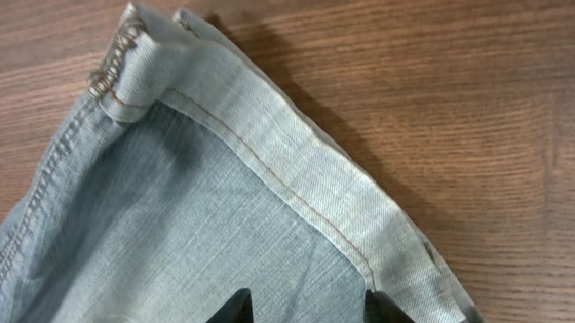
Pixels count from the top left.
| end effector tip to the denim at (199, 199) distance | 10 cm |
